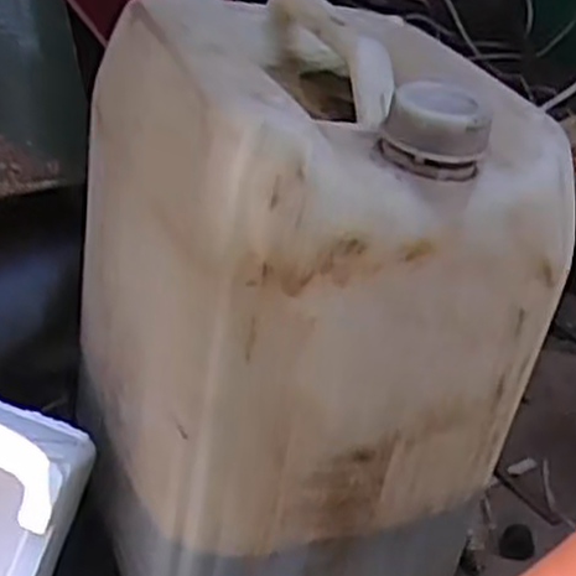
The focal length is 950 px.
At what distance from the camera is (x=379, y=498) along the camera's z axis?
0.531 metres

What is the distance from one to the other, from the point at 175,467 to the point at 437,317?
16.4cm

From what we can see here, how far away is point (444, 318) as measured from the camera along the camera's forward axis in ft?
1.588

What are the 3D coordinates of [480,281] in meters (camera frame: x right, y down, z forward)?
(0.097, -0.003, 0.478)

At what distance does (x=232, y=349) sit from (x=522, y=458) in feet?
1.571

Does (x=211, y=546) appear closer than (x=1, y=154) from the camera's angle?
Yes

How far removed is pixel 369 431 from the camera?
0.504m

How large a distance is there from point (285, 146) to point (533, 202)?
0.132 m

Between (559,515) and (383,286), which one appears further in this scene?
(559,515)

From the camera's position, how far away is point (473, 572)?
2.369 feet

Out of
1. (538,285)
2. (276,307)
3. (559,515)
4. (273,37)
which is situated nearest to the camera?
(276,307)

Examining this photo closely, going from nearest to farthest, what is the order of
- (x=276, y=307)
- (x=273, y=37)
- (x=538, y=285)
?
(x=276, y=307) < (x=538, y=285) < (x=273, y=37)

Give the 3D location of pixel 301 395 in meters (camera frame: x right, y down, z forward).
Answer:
(0.007, 0.055, 0.480)

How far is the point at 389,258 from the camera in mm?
457

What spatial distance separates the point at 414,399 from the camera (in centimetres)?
50.4

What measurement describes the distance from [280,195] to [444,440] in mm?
180

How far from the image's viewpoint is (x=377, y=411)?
1.636 feet

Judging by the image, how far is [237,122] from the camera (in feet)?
1.465

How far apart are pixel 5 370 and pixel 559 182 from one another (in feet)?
1.405

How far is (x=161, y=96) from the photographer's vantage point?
1.641ft

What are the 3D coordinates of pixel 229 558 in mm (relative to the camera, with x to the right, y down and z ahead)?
(-33, 152, 522)

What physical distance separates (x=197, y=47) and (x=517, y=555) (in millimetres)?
471

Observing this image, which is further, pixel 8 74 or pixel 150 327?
pixel 8 74
